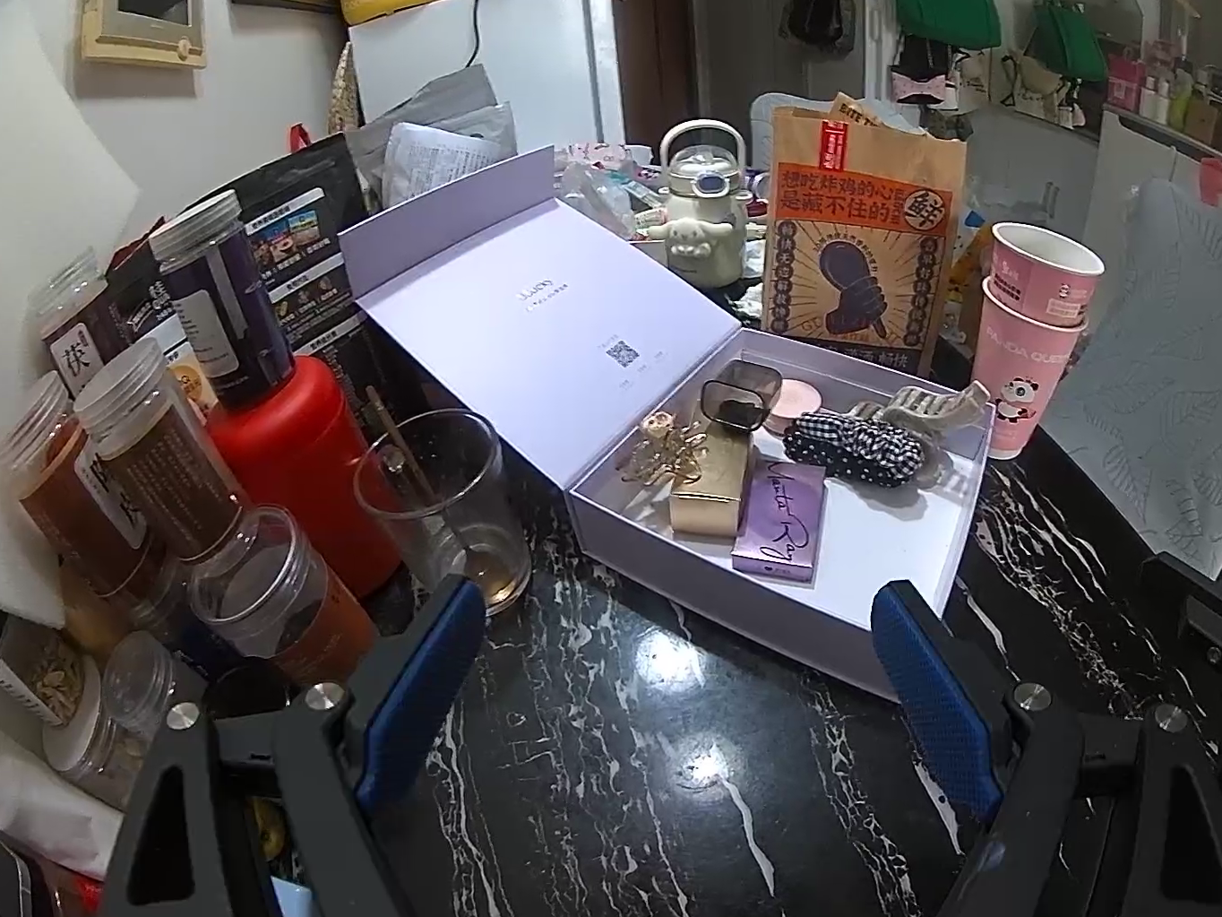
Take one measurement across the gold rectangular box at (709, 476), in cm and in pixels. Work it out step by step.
Real size ≈ 7.8 cm
Opposite edges: (700, 534), (719, 424)
Size in pixels = √((719 − 700)² + (534 − 424)²) = 112 px
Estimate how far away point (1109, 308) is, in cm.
69.0
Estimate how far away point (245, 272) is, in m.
0.22
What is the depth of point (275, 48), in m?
0.54
